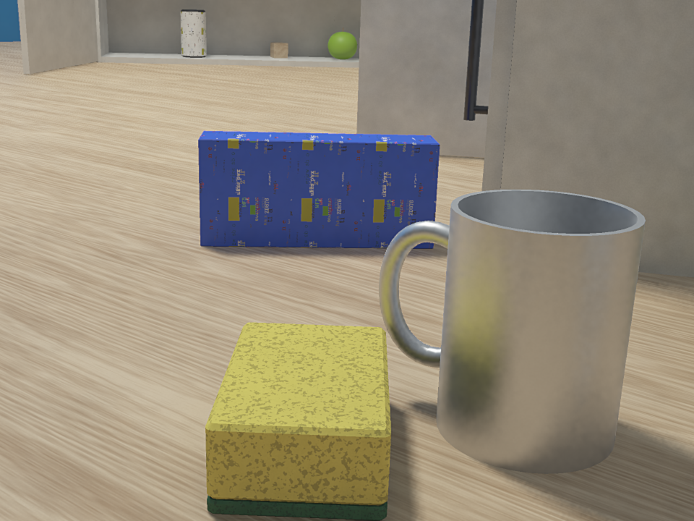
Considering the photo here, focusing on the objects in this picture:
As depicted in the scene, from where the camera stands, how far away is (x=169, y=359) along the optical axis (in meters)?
0.457

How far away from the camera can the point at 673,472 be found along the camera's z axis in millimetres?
363

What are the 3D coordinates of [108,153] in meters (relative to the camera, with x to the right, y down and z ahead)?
(-0.284, -0.128, 1.019)

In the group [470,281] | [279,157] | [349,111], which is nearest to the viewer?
[470,281]

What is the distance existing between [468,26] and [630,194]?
0.457 metres

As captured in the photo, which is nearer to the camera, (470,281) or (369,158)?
(470,281)

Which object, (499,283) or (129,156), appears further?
(129,156)

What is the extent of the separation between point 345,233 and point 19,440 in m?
0.339

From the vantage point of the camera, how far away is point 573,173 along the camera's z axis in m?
0.624

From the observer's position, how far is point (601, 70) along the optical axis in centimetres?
60.0

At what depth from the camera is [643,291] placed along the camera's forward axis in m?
0.590

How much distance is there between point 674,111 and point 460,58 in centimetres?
45.8

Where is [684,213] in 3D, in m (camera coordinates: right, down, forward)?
(0.241, -0.034, 0.613)

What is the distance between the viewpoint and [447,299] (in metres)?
0.375

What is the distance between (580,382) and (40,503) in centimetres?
21.7

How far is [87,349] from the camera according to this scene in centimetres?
46.8

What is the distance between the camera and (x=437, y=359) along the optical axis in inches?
15.96
